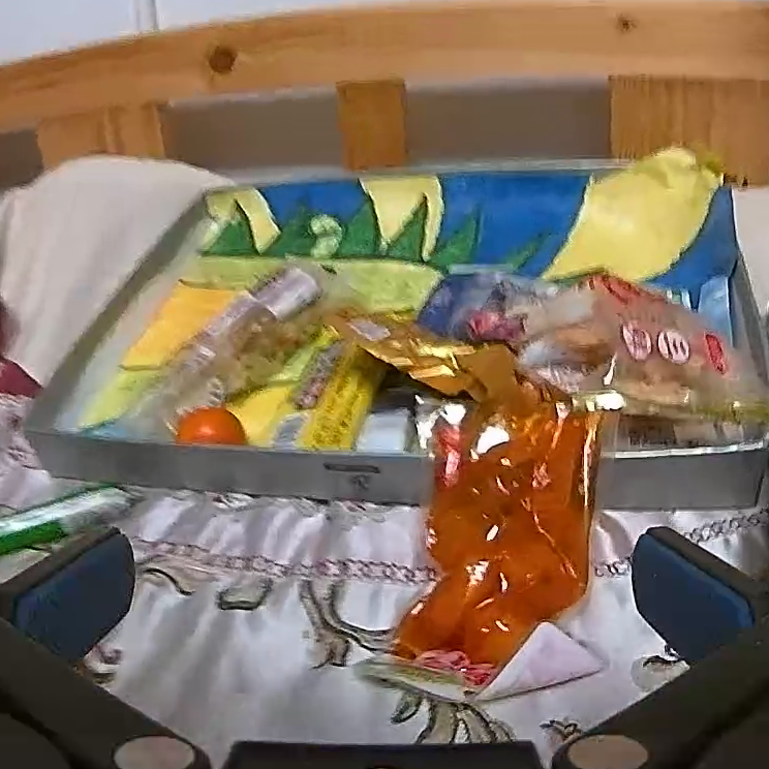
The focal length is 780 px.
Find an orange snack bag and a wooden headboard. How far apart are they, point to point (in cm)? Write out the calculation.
Orange snack bag: at (509, 523), depth ≈ 26.2 cm
Wooden headboard: at (693, 71), depth ≈ 46.1 cm
Gap in the image plane ≈ 29.4 cm
Depth gap = 46.1 - 26.2 = 19.9 cm
Straight-line distance = sqrt(gap in the image plane^2 + depth gap^2) = sqrt(29.4^2 + 19.9^2) = 35.5 cm
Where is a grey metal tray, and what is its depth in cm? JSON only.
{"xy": [715, 472], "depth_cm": 27.0}
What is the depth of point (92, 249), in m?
0.494
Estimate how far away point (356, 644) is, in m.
0.260
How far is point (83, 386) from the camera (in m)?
0.416
